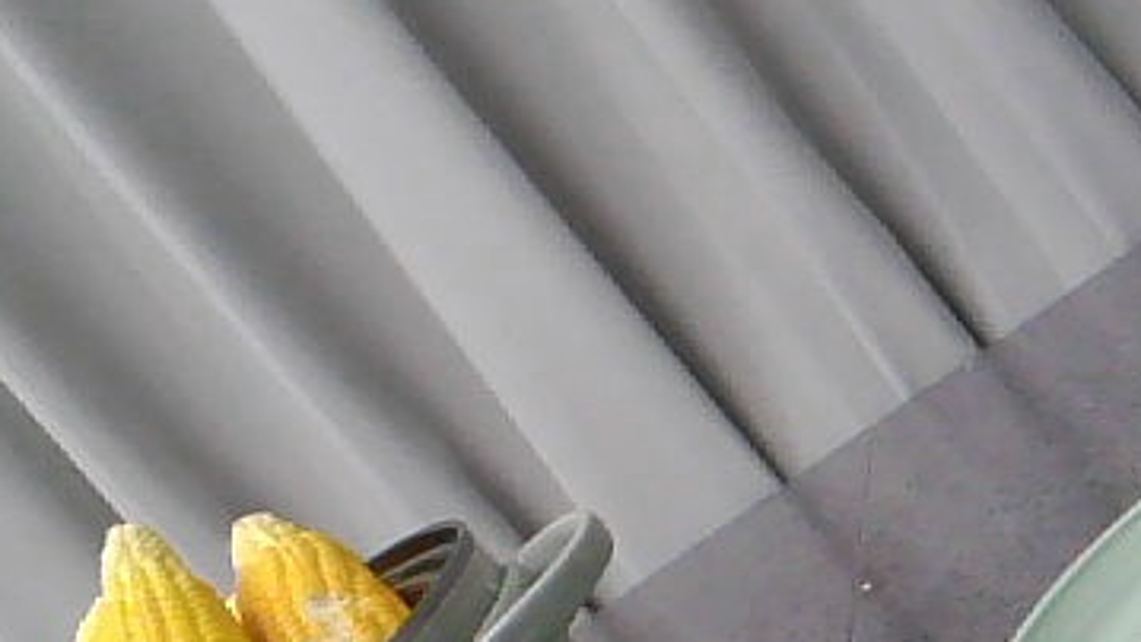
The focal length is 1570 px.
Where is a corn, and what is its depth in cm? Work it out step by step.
Position in the image: (322, 614)
Edges: (254, 641), (344, 551)
Size in pixels = √((344 - 254)² + (641 - 551)²) = 127 px
True size ≈ 3.8 cm
Distance from the camera = focal length · true size / size in pixels = 1570 · 3.8 / 127 = 47.0 cm
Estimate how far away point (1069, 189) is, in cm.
75.4
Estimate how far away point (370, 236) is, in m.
0.811
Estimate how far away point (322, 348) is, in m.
0.824
